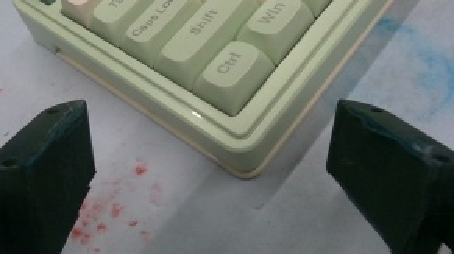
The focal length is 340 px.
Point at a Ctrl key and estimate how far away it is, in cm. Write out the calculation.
Pixel: (237, 70)
Edge pixels: (212, 103), (256, 48)
Span in pixels = √((256 - 212)² + (103 - 48)²) = 70 px
True span ≈ 2.2 cm
Depth = focal length × true span / span in pixels = 340 × 2.2 / 70 = 10.7 cm
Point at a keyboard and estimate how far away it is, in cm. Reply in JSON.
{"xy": [217, 38], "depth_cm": 11.5}
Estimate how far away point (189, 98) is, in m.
0.113
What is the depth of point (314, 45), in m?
0.111
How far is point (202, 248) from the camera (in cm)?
11.4
